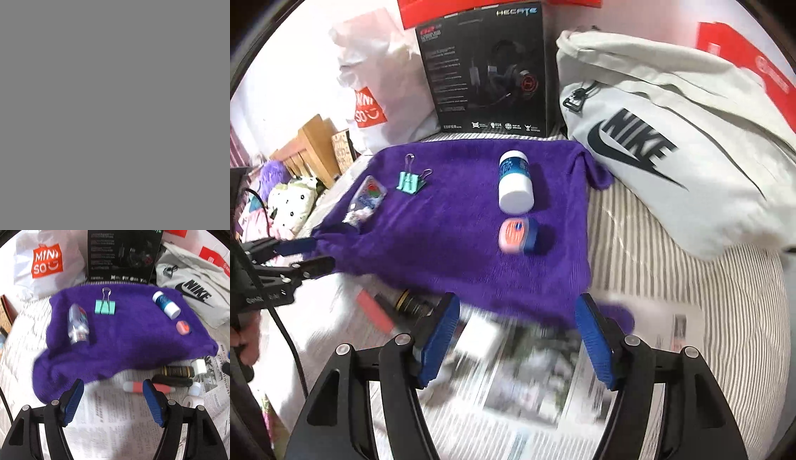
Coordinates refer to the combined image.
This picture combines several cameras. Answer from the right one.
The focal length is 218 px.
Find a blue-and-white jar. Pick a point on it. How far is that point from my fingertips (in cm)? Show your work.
Where the fingertips would meet: at (519, 301), depth ≈ 12.9 cm
Blue-and-white jar: at (515, 180), depth ≈ 21.4 cm
Forward = object depth - fingertip depth = 21.4 - 12.9 = 8.5 cm
Right of the fingertips ≈ -0.4 cm
Down from the fingertips ≈ -9.7 cm
Straight-line distance = √(forward² + right² + down²) = √(8.5² + (-0.4)² + (-9.7)²) = 12.9 cm
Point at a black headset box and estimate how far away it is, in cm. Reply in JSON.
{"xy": [485, 71], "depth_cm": 25.5}
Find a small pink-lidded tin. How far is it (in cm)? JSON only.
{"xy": [516, 235], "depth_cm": 19.5}
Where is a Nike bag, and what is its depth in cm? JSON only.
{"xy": [672, 141], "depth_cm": 15.3}
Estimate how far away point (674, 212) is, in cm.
18.2
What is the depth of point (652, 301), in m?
0.162
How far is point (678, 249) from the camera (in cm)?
19.7
